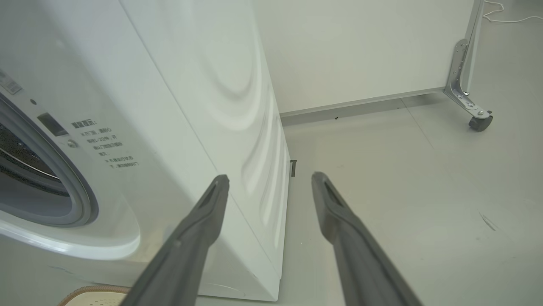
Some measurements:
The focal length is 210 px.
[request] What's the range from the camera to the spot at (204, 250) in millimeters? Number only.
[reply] 77
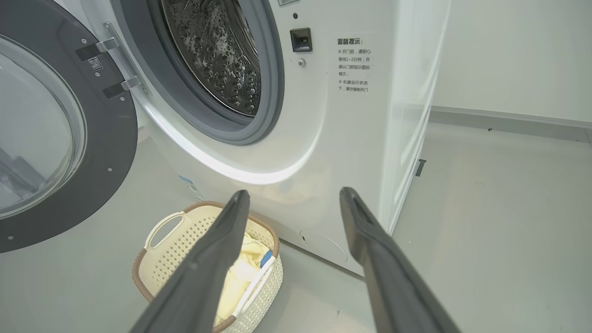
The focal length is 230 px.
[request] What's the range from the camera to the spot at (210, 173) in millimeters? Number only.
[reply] 527
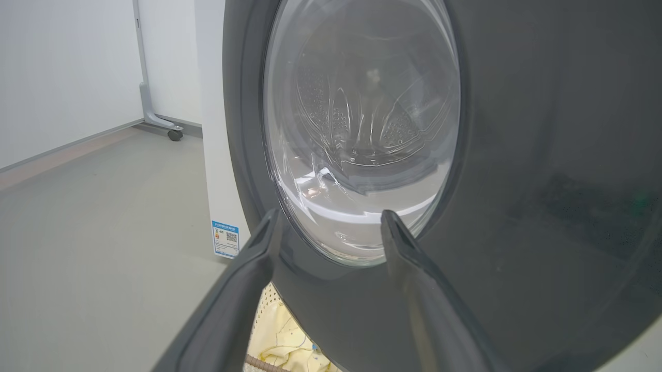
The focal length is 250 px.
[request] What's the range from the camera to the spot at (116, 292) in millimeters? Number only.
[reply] 526
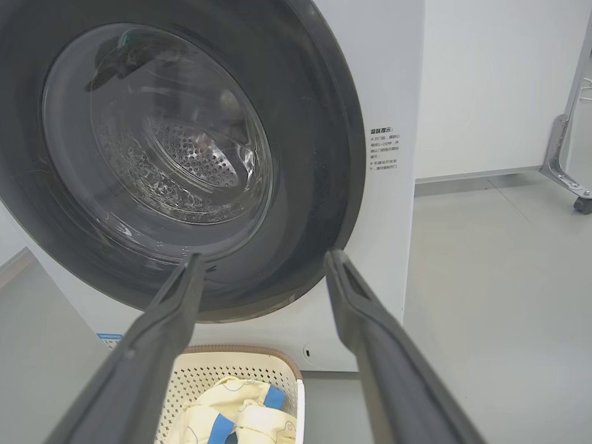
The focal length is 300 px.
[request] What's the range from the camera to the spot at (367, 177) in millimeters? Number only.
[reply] 347
